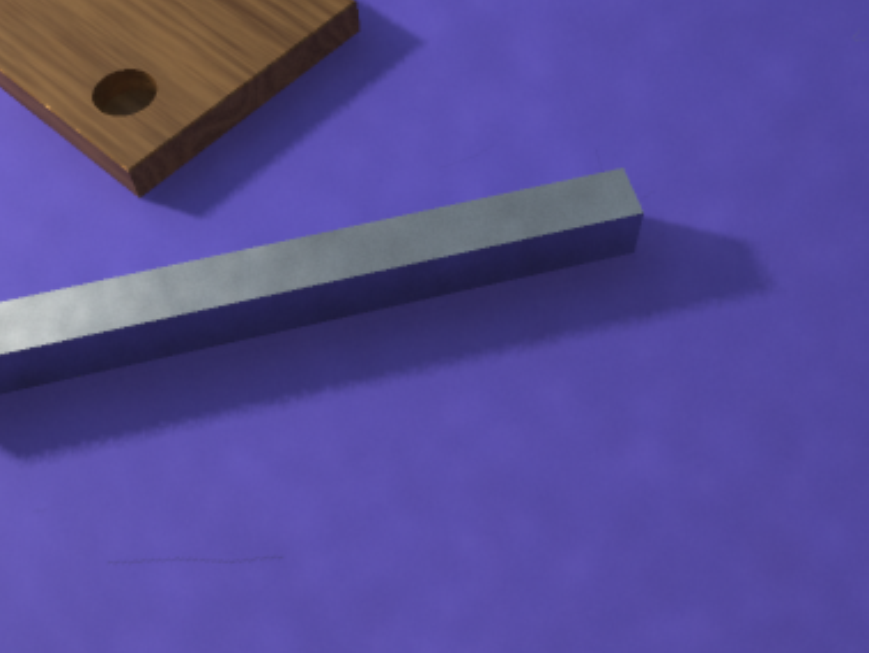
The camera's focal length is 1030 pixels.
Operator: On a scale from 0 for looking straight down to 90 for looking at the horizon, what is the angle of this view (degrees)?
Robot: 34
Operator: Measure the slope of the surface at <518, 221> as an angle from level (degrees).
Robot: 0
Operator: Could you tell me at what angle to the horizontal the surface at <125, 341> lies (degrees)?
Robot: 90
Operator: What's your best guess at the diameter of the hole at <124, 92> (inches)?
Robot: 0.7
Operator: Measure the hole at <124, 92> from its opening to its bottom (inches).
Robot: 0.3
